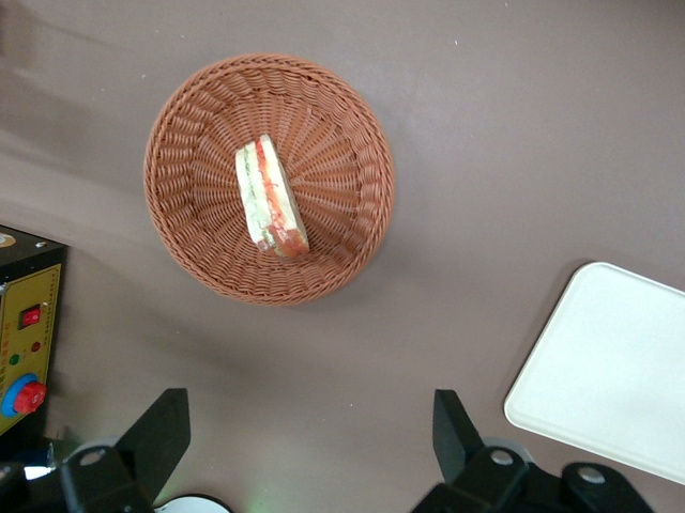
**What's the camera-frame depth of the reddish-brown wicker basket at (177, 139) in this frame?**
20 inches.

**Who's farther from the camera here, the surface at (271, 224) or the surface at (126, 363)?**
The surface at (126, 363).

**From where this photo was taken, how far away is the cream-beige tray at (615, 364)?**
23 inches.

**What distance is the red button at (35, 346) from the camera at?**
22 inches.

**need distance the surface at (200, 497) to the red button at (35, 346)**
13 inches.

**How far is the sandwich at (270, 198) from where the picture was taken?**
18 inches.

